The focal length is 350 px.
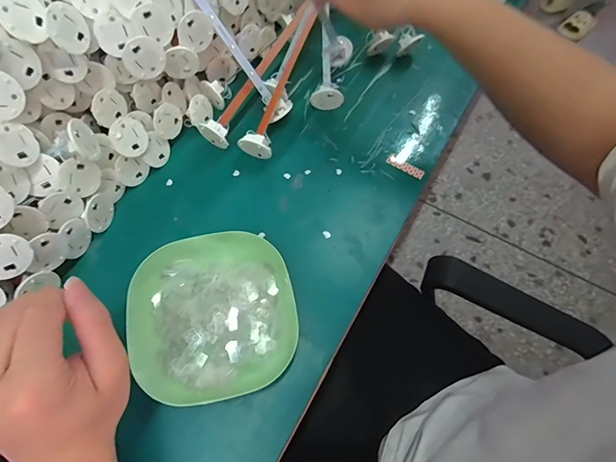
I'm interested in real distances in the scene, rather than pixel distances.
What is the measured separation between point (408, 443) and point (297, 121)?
421 millimetres

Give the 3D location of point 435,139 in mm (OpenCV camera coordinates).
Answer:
(152, -110, 428)

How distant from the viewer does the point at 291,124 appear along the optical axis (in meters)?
0.43

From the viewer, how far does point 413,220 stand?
1.25 meters

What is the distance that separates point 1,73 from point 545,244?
1.48 meters

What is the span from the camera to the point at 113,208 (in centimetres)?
35.9

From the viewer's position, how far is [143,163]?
0.37 m

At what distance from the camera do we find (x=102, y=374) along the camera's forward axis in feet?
0.65

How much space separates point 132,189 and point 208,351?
199mm

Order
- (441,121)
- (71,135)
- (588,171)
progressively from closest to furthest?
(71,135) < (588,171) < (441,121)

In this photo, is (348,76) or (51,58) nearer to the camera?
(51,58)

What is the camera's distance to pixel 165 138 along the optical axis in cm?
38.6

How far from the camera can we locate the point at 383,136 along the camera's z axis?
430 millimetres

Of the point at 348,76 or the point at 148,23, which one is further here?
the point at 348,76

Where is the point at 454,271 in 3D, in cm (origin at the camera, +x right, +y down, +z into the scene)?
(21.4, 5.9, 53.0)

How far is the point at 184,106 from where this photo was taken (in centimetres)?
40.6

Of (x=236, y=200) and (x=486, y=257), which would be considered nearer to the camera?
(x=236, y=200)

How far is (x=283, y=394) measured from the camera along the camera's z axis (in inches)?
11.73

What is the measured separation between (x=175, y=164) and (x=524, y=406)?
0.42m

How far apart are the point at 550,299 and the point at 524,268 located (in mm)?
118

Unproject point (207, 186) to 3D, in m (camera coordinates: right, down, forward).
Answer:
(-0.114, -0.050, 0.385)

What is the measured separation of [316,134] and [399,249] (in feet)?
2.75

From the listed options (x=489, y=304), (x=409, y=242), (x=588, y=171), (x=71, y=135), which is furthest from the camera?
(x=409, y=242)
